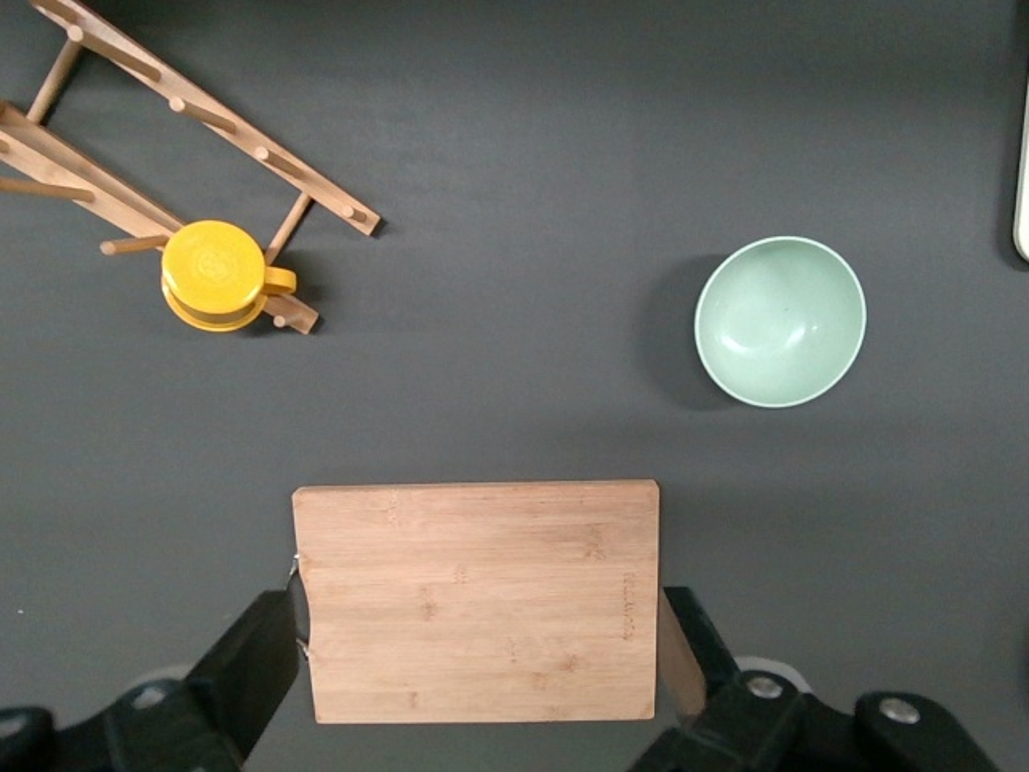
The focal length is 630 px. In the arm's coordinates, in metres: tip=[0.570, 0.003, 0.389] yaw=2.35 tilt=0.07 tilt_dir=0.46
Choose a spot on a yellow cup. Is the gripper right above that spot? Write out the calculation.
Yellow cup: pixel (219, 282)
Spot straight below the gripper: (517, 393)
Offset right in the picture ~ -0.204 m
Offset up in the picture ~ 0.101 m
Picture right, in the arm's axes = (cos(yaw), sin(yaw)) = (cos(2.35), sin(2.35)) = (-0.703, 0.711)
Picture up, in the arm's axes = (-sin(yaw), cos(yaw)) = (-0.711, -0.703)
Move = offset right * picture right + offset up * picture up = -0.204 * (-0.703, 0.711) + 0.101 * (-0.711, -0.703) = (0.072, -0.216) m
New position = tip + move = (0.570, 0.003) + (0.072, -0.216) = (0.642, -0.213) m
Length of the move = sqrt(0.072**2 + (-0.216)**2) = 0.228 m
Lined up (within 0.02 m)? 0.228 >= 0.02, so no
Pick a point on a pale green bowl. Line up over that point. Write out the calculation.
Pale green bowl: pixel (780, 309)
Spot straight below the gripper: (517, 393)
Offset right in the picture ~ 0.224 m
Offset up in the picture ~ 0.070 m
Picture right, in the arm's axes = (cos(yaw), sin(yaw)) = (cos(2.35), sin(2.35)) = (-0.703, 0.711)
Picture up, in the arm's axes = (-sin(yaw), cos(yaw)) = (-0.711, -0.703)
Move = offset right * picture right + offset up * picture up = 0.224 * (-0.703, 0.711) + 0.070 * (-0.711, -0.703) = (-0.207, 0.110) m
New position = tip + move = (0.570, 0.003) + (-0.207, 0.110) = (0.363, 0.113) m
Length of the move = sqrt((-0.207)**2 + 0.110**2) = 0.234 m
Lined up before the move (within 0.02 m)? 0.234 >= 0.02, so no
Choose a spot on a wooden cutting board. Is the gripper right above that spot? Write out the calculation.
Wooden cutting board: pixel (494, 602)
Spot straight below the gripper: (517, 393)
Offset right in the picture ~ -0.026 m
Offset up in the picture ~ -0.193 m
Picture right, in the arm's axes = (cos(yaw), sin(yaw)) = (cos(2.35), sin(2.35)) = (-0.703, 0.711)
Picture up, in the arm's axes = (-sin(yaw), cos(yaw)) = (-0.711, -0.703)
Move = offset right * picture right + offset up * picture up = -0.026 * (-0.703, 0.711) + (-0.193) * (-0.711, -0.703) = (0.156, 0.117) m
New position = tip + move = (0.570, 0.003) + (0.156, 0.117) = (0.726, 0.120) m
Length of the move = sqrt(0.156**2 + 0.117**2) = 0.195 m
Lined up (within 0.02 m)? 0.195 >= 0.02, so no
